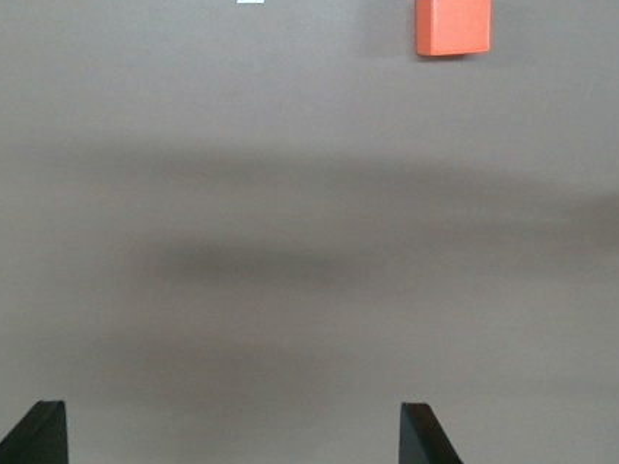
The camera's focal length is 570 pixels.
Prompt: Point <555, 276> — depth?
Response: Point <555, 276> sits about 0.596 m away.

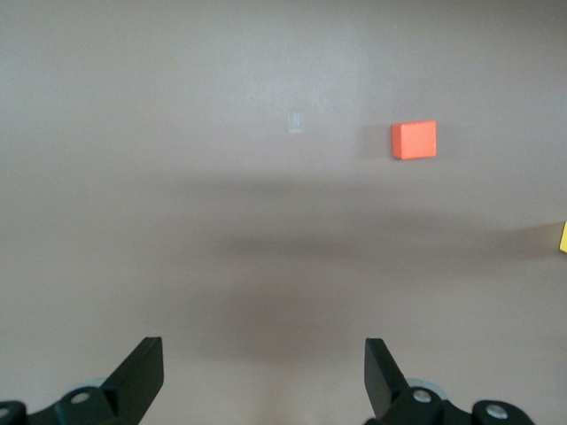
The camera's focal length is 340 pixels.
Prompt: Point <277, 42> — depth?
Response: Point <277, 42> sits about 0.499 m away.

